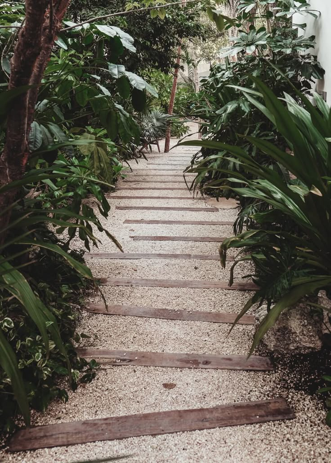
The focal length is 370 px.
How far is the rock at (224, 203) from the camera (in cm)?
370.9
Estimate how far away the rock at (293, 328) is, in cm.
143.2
